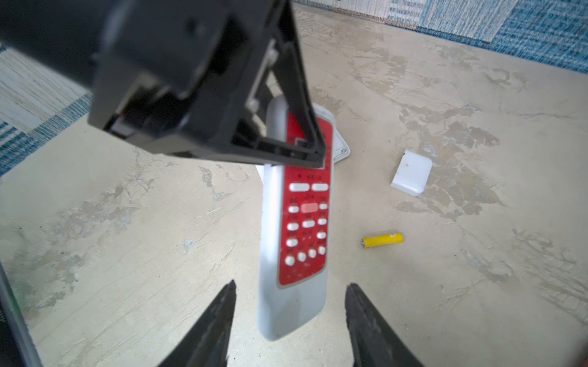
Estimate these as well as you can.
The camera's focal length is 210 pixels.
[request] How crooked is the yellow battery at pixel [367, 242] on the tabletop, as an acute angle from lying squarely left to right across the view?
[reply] roughly 7 degrees
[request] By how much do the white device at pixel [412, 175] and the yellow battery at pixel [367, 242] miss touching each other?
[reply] roughly 2 inches
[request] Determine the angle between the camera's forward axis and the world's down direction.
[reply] roughly 28 degrees
